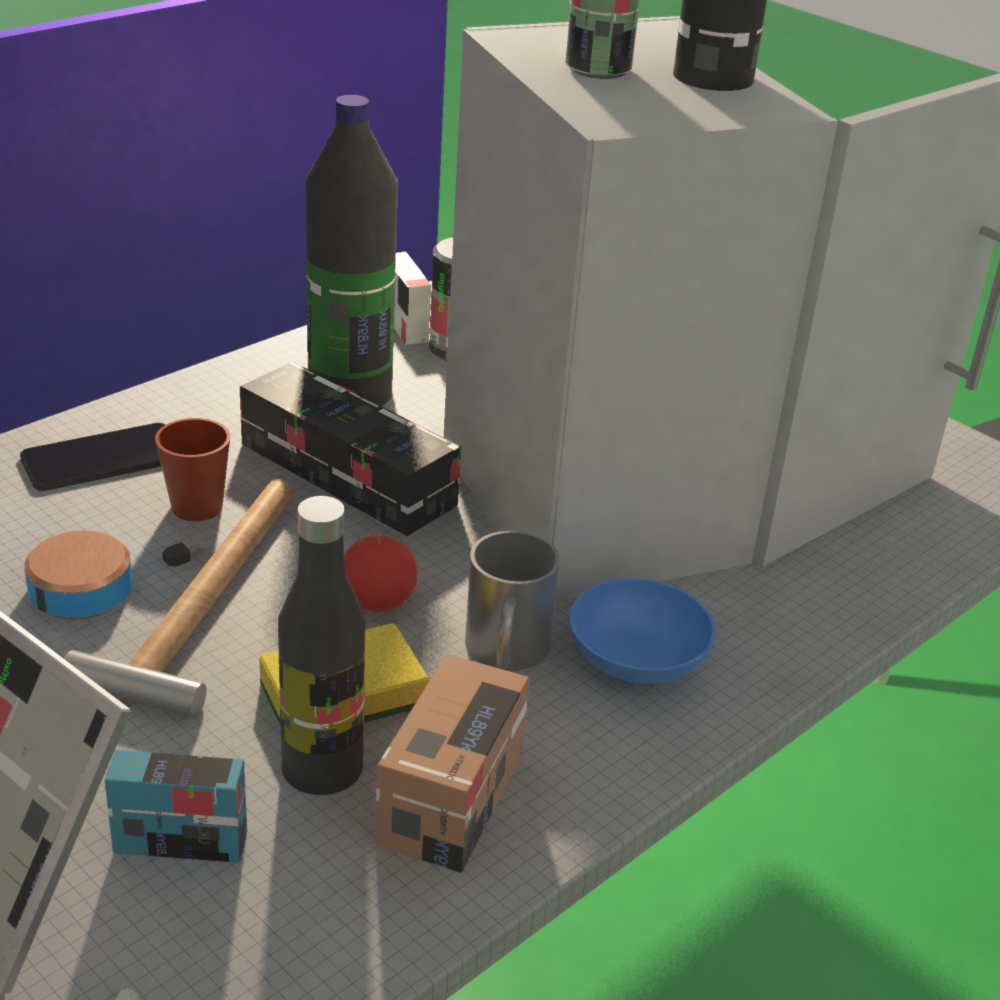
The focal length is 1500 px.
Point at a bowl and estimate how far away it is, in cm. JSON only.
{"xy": [642, 630], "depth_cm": 126.1}
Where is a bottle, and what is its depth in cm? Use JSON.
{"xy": [321, 659], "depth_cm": 101.5}
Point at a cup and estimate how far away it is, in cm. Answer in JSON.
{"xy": [191, 472], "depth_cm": 131.8}
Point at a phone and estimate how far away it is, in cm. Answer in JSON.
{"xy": [92, 457], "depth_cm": 141.7}
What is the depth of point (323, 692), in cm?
103.2
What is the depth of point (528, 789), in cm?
110.4
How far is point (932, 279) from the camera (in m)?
1.309
